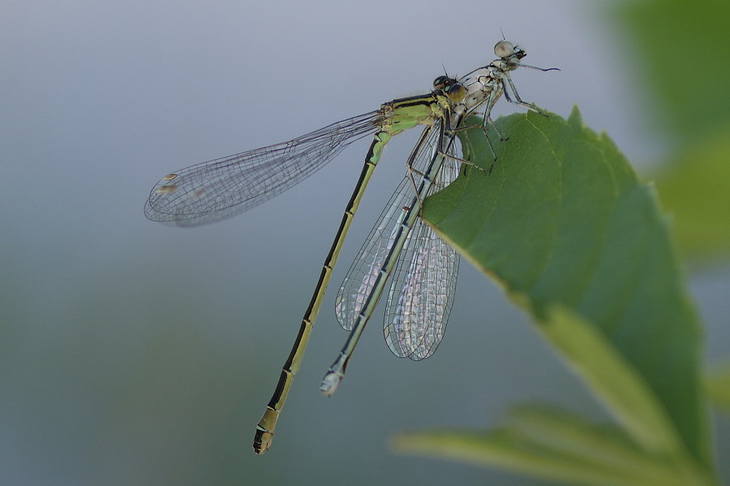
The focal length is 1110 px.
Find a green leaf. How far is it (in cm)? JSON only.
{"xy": [584, 270], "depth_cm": 8.6}
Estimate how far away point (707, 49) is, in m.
0.10
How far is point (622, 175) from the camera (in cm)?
8.9
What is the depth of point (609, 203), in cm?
8.8
